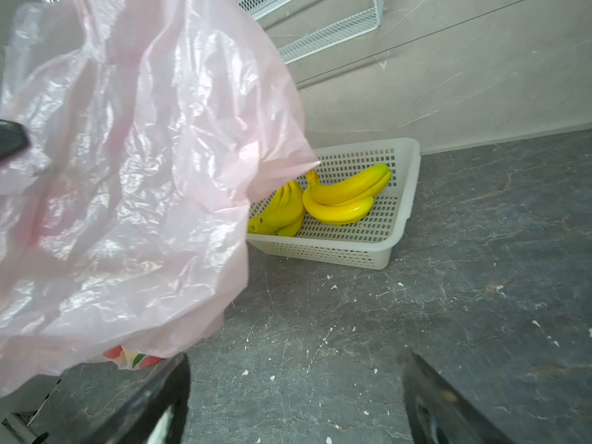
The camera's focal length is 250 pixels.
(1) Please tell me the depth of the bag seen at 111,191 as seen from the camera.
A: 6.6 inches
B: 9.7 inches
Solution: A
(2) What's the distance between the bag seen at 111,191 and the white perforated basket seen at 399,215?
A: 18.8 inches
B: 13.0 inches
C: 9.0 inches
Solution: B
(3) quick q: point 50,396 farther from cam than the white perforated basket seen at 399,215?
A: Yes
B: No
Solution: A
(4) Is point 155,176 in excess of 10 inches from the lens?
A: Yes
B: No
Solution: B
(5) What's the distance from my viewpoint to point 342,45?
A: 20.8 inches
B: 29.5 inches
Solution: A
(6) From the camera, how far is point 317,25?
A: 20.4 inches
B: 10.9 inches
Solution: A
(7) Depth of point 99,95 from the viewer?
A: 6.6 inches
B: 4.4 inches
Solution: A
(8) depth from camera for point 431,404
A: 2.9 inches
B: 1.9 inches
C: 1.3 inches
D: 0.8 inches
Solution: A
